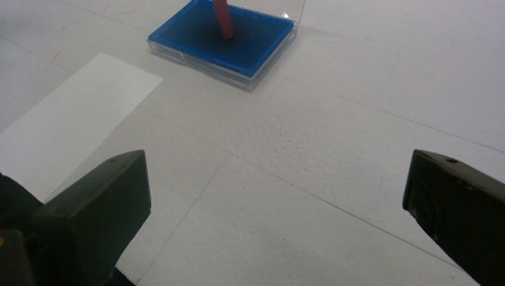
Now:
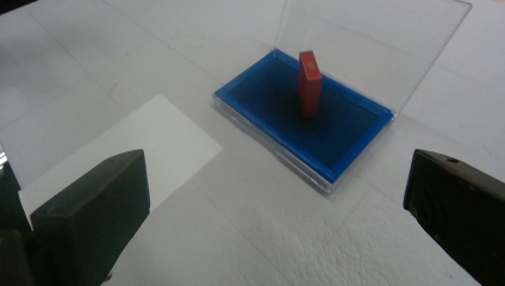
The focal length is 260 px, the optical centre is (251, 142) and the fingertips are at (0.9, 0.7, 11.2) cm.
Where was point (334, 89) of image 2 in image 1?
[244, 16]
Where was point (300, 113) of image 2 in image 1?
[221, 37]
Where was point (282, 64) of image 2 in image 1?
[203, 7]
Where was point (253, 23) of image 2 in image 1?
out of view
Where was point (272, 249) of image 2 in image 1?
[212, 135]
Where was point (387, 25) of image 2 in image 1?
out of view
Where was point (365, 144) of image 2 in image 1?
[274, 47]
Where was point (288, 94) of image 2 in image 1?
[211, 26]
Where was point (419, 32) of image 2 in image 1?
out of view
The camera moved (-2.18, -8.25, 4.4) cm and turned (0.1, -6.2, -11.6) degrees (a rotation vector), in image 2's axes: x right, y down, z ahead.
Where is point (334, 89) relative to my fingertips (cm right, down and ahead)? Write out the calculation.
Match in image 1: (244, 16)
Lens distortion: small
With the camera's turn undone = (244, 16) rotated by (-0.1, 6.2, 11.6) degrees = (298, 20)
Parallax in y = 20 - 89 = -69 px
Pixels from centre = 20 - 142 = -122 px
Depth = (focal length * move down - pixels from centre * move ahead) / parallax = (260 * (-8.25) - (-122) * 4.4) / (-69) = (-2145 - (-536.8)) / (-69) = -1608.2 / (-69) = 23.3 cm
Right of the camera = (x - centre x) * depth / focal length = (334 - 251) * 23.3 / 260 = 7.4 cm
Down from the camera = (y - centre y) * depth / focal length = (89 - 142) * 23.3 / 260 = -4.7 cm
From the fingertips = (right, down, depth) - fingertips = (7.4, -4.7, 23.3) - (0.9, 0.7, 11.2) = (6.5, -5.4, 12.1) cm
Is that point where the fingertips would close? no
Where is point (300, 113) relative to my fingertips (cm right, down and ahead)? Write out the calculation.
Match in image 1: (221, 37)
Lens distortion: small
With the camera's turn undone = (221, 37) rotated by (-0.1, 6.2, 11.6) degrees = (271, 37)
Parallax in y = 37 - 113 = -76 px
Pixels from centre = 37 - 142 = -105 px
Depth = (focal length * move down - pixels from centre * move ahead) / parallax = (260 * (-8.25) - (-105) * 4.4) / (-76) = (-2145 - (-462)) / (-76) = -1683 / (-76) = 22.1 cm
Right of the camera = (x - centre x) * depth / focal length = (300 - 251) * 22.1 / 260 = 4.2 cm
Down from the camera = (y - centre y) * depth / focal length = (113 - 142) * 22.1 / 260 = -2.5 cm
From the fingertips = (right, down, depth) - fingertips = (4.2, -2.5, 22.1) - (0.9, 0.7, 11.2) = (3.3, -3.2, 10.9) cm
Is that point where the fingertips would close? no
